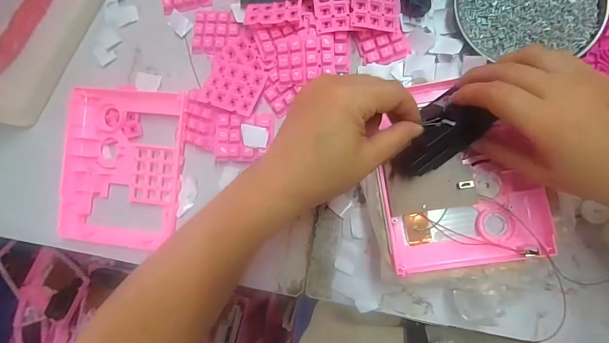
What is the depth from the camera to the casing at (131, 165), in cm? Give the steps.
Opposite edges: (121, 89), (121, 247)
True size across the line of sight: about 17.1 cm
Apparent size = 247 - 89 = 158 px
Focal length: about 330 px
Depth = focal length * true size / apparent size = 330 * 17.1 / 158 = 35.7 cm
